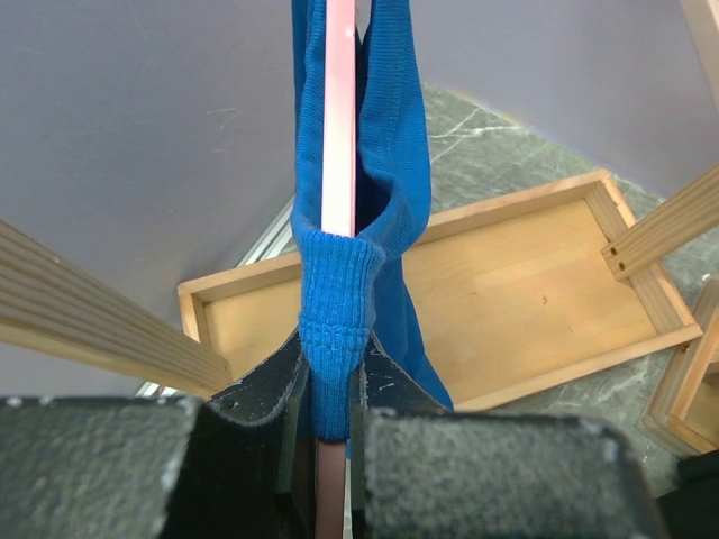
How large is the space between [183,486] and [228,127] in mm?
454

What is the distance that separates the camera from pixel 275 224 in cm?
62.2

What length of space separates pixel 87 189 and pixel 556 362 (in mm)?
518

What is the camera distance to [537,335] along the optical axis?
0.54 m

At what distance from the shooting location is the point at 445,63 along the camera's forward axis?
2.185ft

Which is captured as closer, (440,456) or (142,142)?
(440,456)

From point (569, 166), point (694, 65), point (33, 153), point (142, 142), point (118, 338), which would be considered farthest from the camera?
point (569, 166)

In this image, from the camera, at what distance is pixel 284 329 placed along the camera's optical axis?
1.782ft

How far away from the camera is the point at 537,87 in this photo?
610 mm

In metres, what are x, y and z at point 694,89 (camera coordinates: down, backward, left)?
(-0.209, -0.497, -0.385)

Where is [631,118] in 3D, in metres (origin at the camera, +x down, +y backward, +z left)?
(-0.200, -0.566, -0.356)

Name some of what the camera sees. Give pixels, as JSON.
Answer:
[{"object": "pink hanger", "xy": [339, 136]}]

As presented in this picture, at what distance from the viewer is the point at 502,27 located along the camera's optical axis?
1.877ft

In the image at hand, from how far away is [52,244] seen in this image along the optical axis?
0.33 metres

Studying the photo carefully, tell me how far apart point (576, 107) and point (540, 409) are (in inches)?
16.01

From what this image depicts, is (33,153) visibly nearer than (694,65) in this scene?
Yes

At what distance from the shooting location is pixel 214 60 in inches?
14.66

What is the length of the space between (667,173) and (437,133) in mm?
321
